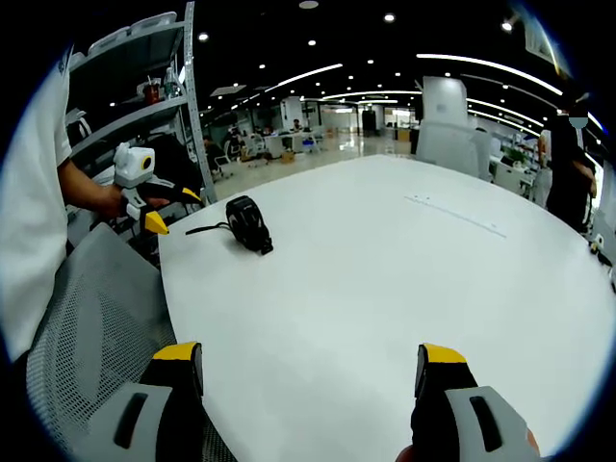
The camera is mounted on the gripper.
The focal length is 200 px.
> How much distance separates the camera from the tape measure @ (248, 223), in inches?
13.4 in.
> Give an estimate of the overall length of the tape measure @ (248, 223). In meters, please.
0.106 m.
